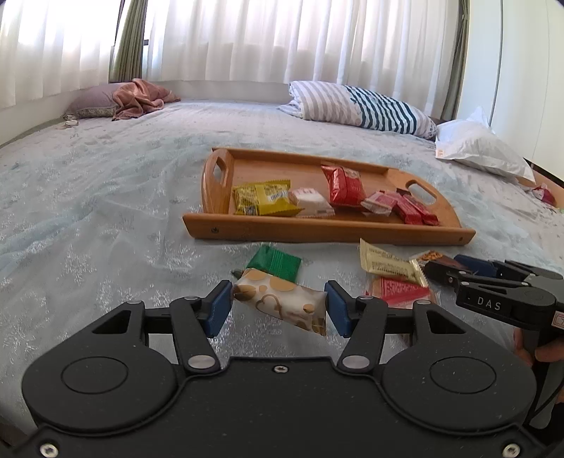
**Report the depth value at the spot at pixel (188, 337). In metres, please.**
0.071 m

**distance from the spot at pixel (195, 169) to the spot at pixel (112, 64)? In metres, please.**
1.423 m

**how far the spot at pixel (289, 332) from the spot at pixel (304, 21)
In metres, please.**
1.793 m

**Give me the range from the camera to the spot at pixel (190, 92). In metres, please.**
1.516 m

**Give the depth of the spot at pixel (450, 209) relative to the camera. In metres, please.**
0.341 m

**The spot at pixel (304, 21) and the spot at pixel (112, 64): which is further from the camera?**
the spot at pixel (304, 21)

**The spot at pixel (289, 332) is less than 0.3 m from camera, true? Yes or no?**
yes

